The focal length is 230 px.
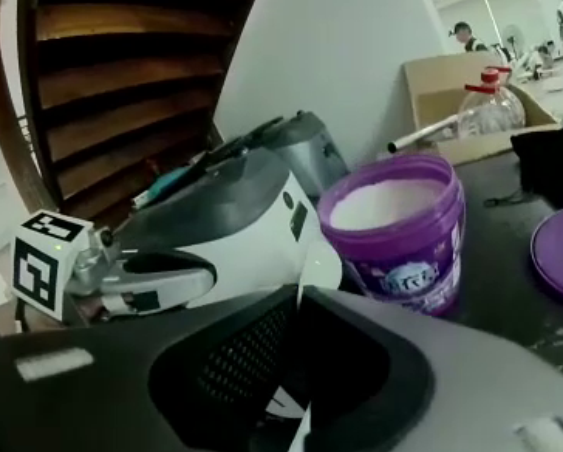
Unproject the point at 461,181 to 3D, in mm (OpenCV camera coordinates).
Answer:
(394, -80, 422)

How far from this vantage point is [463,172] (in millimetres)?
440

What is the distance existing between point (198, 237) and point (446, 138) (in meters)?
0.876

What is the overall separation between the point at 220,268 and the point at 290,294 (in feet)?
1.350

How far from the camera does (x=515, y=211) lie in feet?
0.926

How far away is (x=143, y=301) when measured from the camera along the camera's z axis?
0.200m

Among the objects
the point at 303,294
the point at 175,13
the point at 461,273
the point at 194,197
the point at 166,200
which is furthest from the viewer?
the point at 175,13

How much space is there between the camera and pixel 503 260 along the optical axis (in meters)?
0.247

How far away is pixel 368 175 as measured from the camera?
1.067 feet

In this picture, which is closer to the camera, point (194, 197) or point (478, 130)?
point (194, 197)

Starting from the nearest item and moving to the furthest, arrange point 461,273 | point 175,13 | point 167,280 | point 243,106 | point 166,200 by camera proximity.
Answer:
point 167,280 → point 461,273 → point 166,200 → point 175,13 → point 243,106

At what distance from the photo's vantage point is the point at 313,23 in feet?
3.426

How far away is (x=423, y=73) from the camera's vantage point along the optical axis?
952 mm

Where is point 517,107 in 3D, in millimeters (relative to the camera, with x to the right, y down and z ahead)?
(785, -347, 484)

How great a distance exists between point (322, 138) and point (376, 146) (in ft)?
1.631

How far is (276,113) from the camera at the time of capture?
1521mm

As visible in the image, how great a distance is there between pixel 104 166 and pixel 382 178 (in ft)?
5.020

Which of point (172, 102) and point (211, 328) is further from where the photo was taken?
point (172, 102)

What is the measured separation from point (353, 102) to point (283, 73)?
0.503m

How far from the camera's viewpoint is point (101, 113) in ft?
3.213

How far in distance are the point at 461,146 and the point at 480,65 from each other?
76.6 centimetres

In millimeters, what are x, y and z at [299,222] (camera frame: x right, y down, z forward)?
(50, -10, 664)

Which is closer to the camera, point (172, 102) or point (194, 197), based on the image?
point (194, 197)
